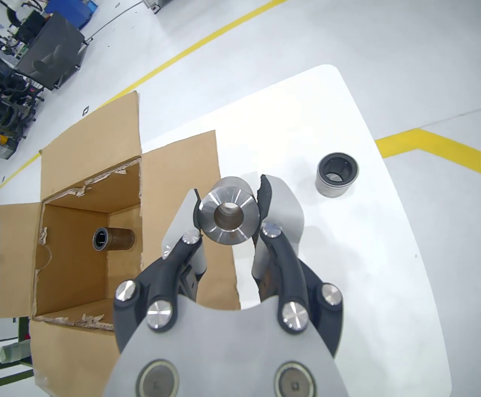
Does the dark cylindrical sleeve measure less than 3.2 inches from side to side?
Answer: Yes
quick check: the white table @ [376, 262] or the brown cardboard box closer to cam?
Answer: white table
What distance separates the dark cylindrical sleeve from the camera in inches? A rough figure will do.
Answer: 15
